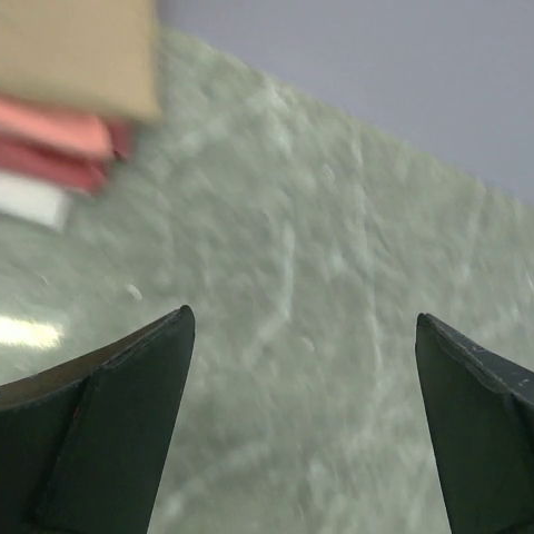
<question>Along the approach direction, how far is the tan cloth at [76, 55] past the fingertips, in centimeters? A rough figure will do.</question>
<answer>about 23 cm</answer>
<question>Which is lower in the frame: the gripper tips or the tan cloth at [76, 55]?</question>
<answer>the gripper tips</answer>
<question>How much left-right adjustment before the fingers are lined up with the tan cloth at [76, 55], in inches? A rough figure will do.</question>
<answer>left: 7 in</answer>
